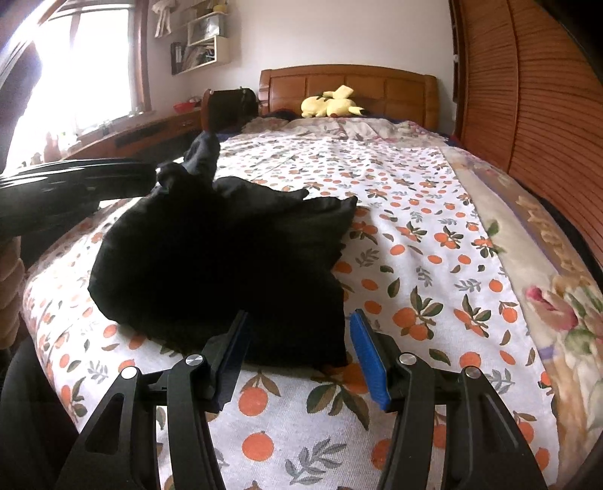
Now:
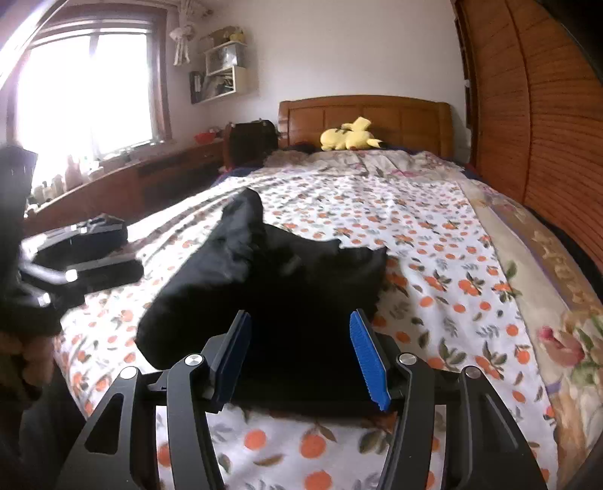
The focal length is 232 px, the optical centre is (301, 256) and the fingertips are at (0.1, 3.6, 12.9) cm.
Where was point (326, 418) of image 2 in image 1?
[272, 367]
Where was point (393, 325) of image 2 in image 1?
[359, 272]
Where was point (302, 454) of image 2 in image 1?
[242, 410]
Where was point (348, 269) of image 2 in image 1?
[314, 218]
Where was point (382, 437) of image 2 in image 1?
[336, 394]
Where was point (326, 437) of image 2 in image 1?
[269, 389]
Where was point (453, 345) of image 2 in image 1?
[427, 295]
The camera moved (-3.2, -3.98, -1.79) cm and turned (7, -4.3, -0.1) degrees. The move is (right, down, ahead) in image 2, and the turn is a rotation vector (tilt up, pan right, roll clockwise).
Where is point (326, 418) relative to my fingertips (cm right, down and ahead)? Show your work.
In image 1: (272, 367)
Lens distortion: too large to triangulate
Depth ≈ 16.0 cm
Right of the camera ≈ 2.2 cm
Down from the camera ≈ 13.7 cm
Offset = (right, down, depth) − fingertips = (2.2, 13.7, 16.0) − (0.1, 3.6, 12.9) = (2.1, 10.1, 3.1) cm
If I closed now, would that point be between the fingertips? no
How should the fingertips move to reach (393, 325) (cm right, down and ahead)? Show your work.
In image 1: (359, 272)
Lens distortion: too large to triangulate
Depth ≈ 28.3 cm
Right of the camera ≈ 12.3 cm
Down from the camera ≈ 9.1 cm
Offset = (right, down, depth) − fingertips = (12.3, 9.1, 28.3) − (0.1, 3.6, 12.9) = (12.2, 5.5, 15.4) cm
If I closed now, would that point be between the fingertips? no
